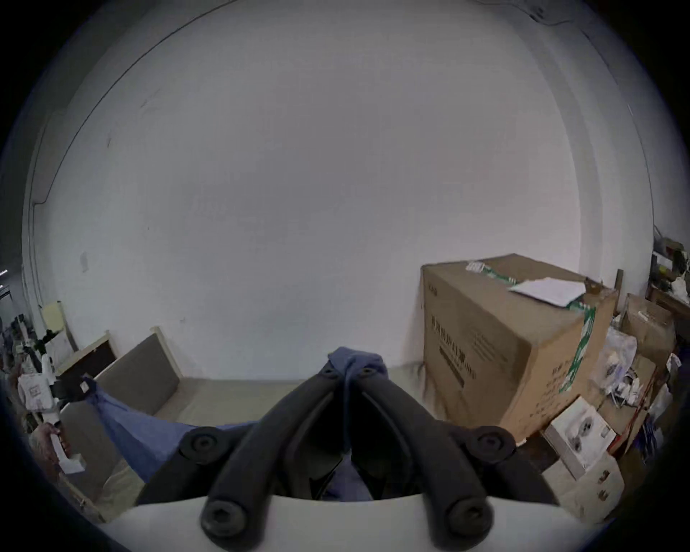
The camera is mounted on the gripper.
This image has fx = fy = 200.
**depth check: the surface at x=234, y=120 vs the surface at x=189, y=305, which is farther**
The surface at x=189, y=305.

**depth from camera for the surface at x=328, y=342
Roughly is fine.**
89 cm.

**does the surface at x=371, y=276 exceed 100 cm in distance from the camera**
No.

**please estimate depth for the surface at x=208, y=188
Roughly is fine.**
Close to 73 cm.

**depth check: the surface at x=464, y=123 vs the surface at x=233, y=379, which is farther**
The surface at x=233, y=379 is the more distant one.

